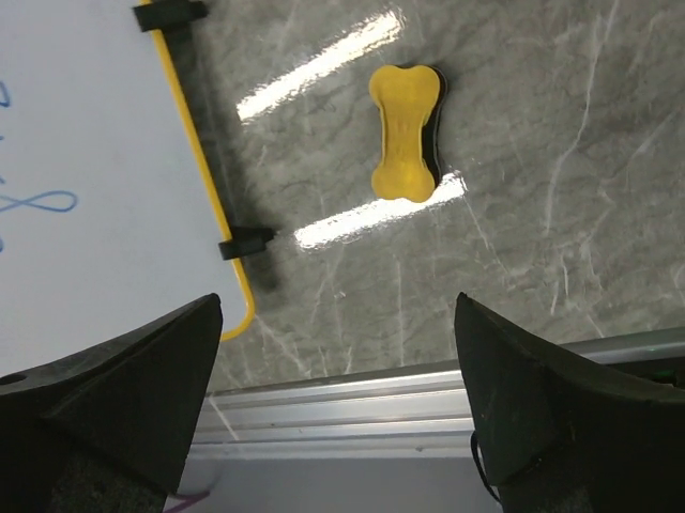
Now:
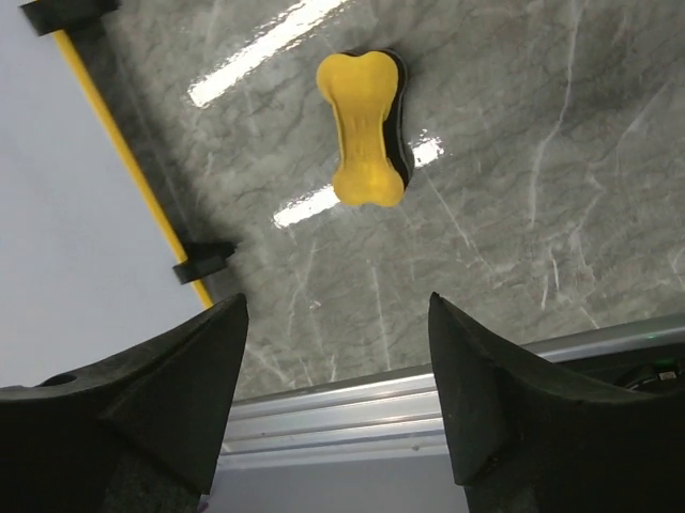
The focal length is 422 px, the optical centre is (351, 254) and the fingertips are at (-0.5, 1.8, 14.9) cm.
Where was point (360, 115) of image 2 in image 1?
[403, 119]
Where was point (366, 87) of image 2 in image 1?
[411, 94]
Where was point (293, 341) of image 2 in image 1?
[315, 330]
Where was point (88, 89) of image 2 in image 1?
[172, 80]
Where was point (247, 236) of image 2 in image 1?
[287, 224]
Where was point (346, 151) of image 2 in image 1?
[387, 150]
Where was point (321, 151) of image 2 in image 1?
[364, 151]
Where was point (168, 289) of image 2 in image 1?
[209, 263]
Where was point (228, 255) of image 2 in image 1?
[267, 240]
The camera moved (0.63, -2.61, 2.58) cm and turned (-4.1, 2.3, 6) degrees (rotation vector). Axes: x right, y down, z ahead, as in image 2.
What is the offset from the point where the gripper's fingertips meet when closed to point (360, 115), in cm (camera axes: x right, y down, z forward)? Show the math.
In image 1: (403, 119)
Lens distortion: small
With the camera's turn undone = (403, 119) rotated by (4.1, -2.3, -6) degrees = (371, 81)
Shift in y = 81 - 115 = -34 px
Pixels from centre = 81 - 254 = -173 px
Depth = (focal length · move down - pixels from centre · move ahead) / shift = (422 · (-2.61) - (-173) · 2.58) / (-34) = (-1101.42 - (-446.34)) / (-34) = -655.08 / (-34) = 19.3 cm
Right of the camera = (x - centre x) · depth / focal length = (360 - 351) · 19.3 / 422 = 0.4 cm
Down from the camera = (y - centre y) · depth / focal length = (115 - 254) · 19.3 / 422 = -6.4 cm
From the fingertips = (right, down, depth) - fingertips = (0.4, -6.4, 19.3) - (-0.5, 1.8, 14.9) = (0.9, -8.2, 4.4) cm
Between the fingers? no
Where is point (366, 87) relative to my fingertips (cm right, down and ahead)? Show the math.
In image 1: (411, 94)
Lens distortion: small
With the camera's turn undone = (411, 94) rotated by (4.1, -2.3, -6) degrees = (376, 55)
Shift in y = 55 - 87 = -32 px
Pixels from centre = 55 - 254 = -199 px
Depth = (focal length · move down - pixels from centre · move ahead) / shift = (422 · (-2.61) - (-199) · 2.58) / (-32) = (-1101.42 - (-513.42)) / (-32) = -588 / (-32) = 18.4 cm
Right of the camera = (x - centre x) · depth / focal length = (366 - 351) · 18.4 / 422 = 0.7 cm
Down from the camera = (y - centre y) · depth / focal length = (87 - 254) · 18.4 / 422 = -7.3 cm
From the fingertips = (right, down, depth) - fingertips = (0.7, -7.3, 18.4) - (-0.5, 1.8, 14.9) = (1.2, -9.1, 3.5) cm
Between the fingers? no
